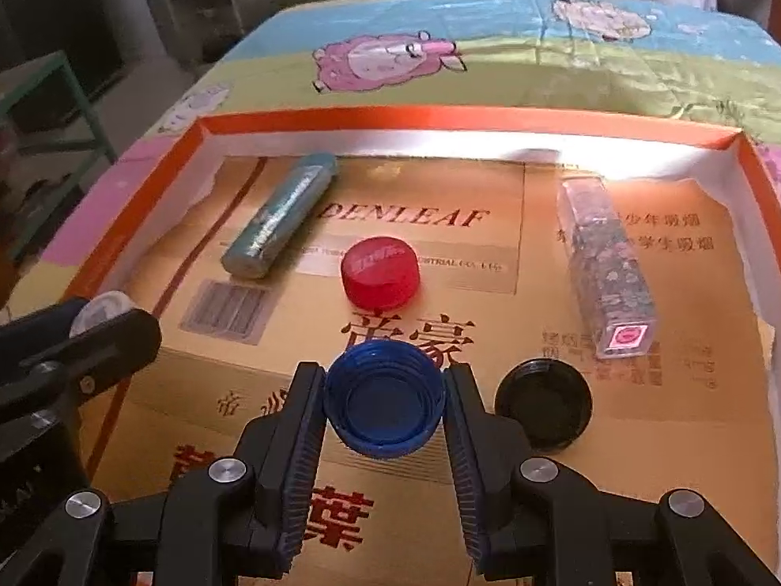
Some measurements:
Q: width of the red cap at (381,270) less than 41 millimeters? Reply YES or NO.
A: YES
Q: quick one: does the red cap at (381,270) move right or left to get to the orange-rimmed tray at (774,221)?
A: right
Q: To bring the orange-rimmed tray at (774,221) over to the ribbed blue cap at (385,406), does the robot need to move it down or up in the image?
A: down
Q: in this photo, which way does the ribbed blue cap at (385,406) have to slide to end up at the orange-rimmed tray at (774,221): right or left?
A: right
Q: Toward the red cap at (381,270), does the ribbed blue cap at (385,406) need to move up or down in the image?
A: up
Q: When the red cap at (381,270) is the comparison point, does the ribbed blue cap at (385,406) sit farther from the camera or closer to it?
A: closer
